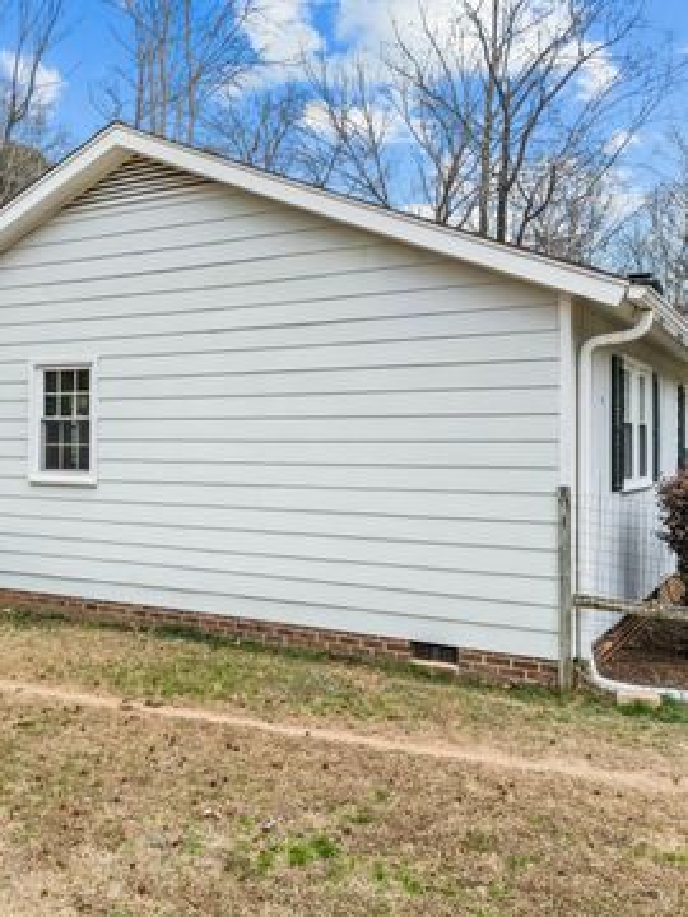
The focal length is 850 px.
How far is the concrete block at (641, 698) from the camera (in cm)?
556.2
